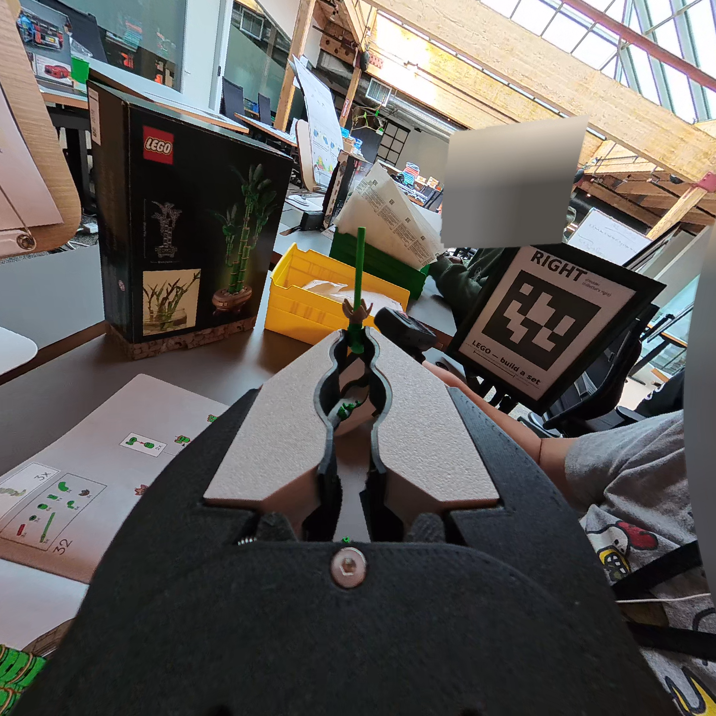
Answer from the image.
Q: How far is the spot at (x=58, y=637) from where the picture was taken?
A: The depth is 18.4 centimetres.
Q: Is the spot at (x=464, y=517) or is the spot at (x=614, y=395) the farther one from the camera?
A: The spot at (x=614, y=395) is more distant.
Q: am i right that the spot at (x=82, y=614) is further from camera than the spot at (x=19, y=601)
A: No.
